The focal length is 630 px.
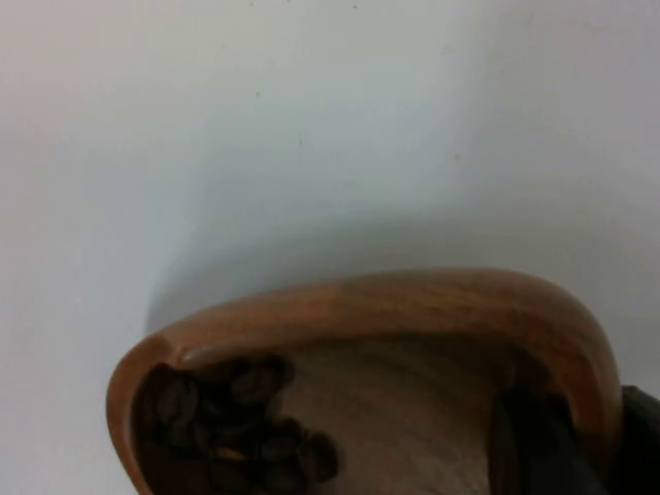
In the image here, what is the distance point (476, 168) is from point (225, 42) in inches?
2.37

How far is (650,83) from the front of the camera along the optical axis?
12.7 cm

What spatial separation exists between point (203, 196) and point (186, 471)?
0.058 meters

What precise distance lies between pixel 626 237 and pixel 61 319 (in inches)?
4.90

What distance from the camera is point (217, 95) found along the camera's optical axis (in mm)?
137

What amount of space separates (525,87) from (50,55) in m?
0.103

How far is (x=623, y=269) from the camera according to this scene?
13.0 cm

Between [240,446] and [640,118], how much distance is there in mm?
106

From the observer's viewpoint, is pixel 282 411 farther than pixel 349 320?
Yes

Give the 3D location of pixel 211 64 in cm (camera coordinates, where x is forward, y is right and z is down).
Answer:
(13.7, -2.5, -4.4)

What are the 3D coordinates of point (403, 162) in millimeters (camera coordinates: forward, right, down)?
(134, 16, -22)

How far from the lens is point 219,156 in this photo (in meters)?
0.138

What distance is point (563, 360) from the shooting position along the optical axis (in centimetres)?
10.5

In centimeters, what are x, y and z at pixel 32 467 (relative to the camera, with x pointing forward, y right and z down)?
(14.9, -7.0, 4.8)

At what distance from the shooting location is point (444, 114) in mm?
132

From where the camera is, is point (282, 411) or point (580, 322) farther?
point (282, 411)

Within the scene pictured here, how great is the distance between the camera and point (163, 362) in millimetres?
119

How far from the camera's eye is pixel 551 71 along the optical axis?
129 millimetres

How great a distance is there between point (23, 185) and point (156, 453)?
0.068m

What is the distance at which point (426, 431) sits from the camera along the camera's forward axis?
131mm
